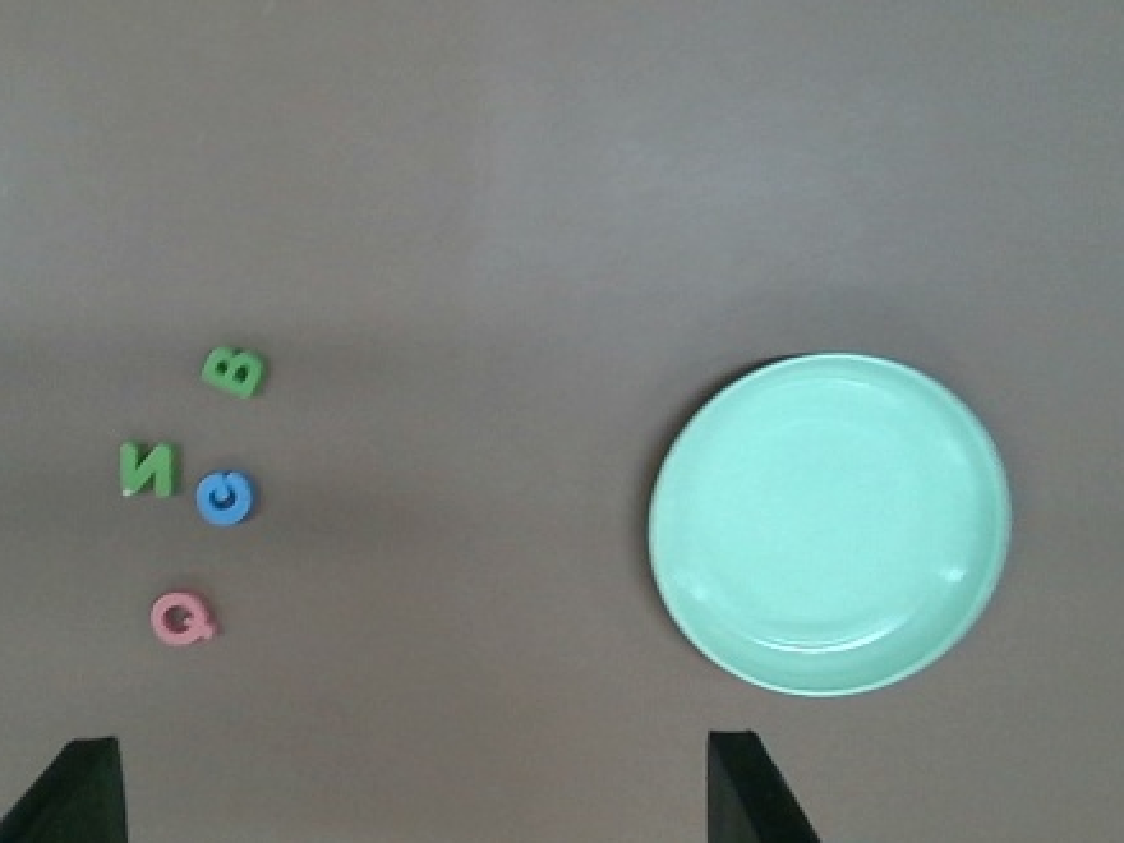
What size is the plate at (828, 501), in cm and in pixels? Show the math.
Real size ≈ 20.1 cm
Edges: (650, 523), (1010, 523)
Size in pixels = 1010 - 650 = 360 px
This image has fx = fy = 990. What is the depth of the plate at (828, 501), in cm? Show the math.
Depth = focal length × real size / size in pixels = 990 × 20.1 / 360 = 55.3 cm
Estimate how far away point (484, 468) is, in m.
0.577
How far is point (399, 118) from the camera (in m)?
0.549
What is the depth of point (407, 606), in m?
0.589
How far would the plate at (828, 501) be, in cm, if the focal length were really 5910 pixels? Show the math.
Depth = focal length × real size / size in pixels = 5910 × 20.1 / 360 = 330.0 cm
